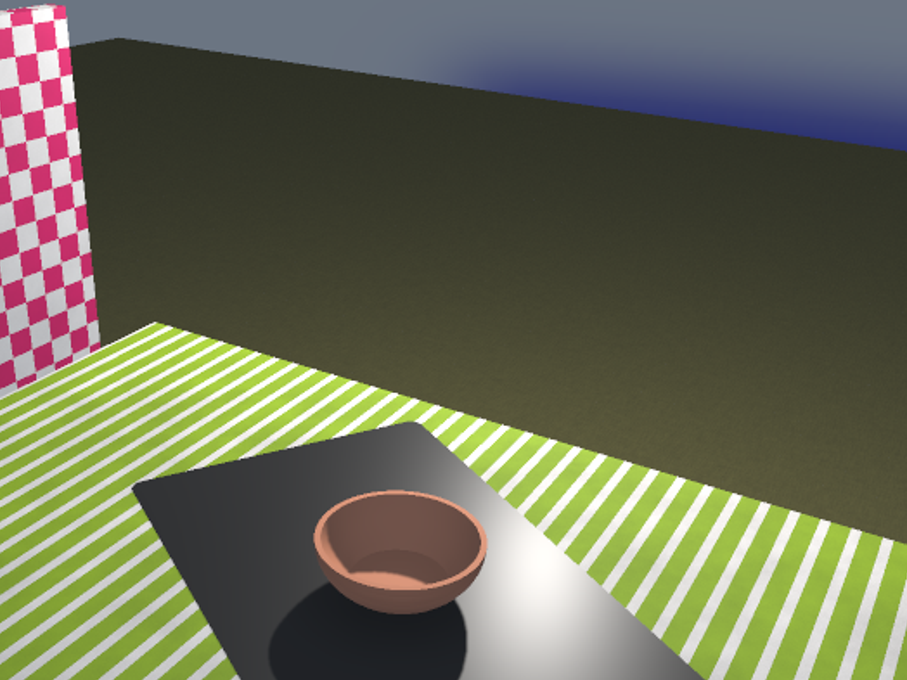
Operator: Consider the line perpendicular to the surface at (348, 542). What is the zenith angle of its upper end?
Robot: 50°
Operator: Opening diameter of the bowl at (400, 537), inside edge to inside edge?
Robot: 10.1 cm
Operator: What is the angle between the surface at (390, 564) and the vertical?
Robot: 90°
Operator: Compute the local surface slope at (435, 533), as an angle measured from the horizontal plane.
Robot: 53°
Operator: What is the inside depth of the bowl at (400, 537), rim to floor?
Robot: 3.3 cm
